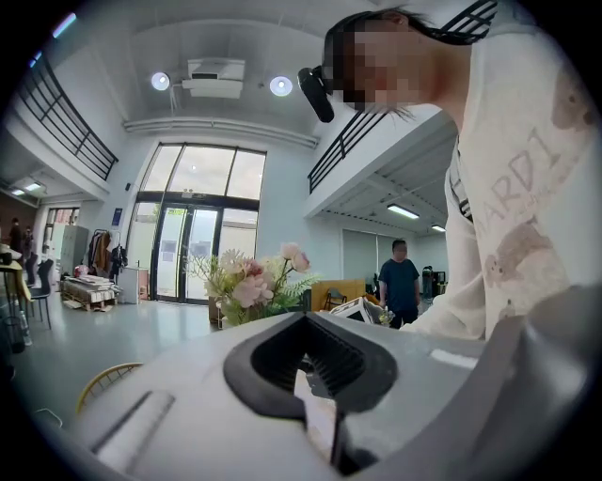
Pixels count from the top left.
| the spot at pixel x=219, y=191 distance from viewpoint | 10.5 ft |
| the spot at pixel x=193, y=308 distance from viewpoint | 8.0 ft |
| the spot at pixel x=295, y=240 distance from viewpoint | 11.4 ft |
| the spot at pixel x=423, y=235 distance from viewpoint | 15.5 ft |
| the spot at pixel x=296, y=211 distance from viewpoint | 11.8 ft |
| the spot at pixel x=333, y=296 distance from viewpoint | 10.6 ft |
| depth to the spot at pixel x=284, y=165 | 11.9 ft |
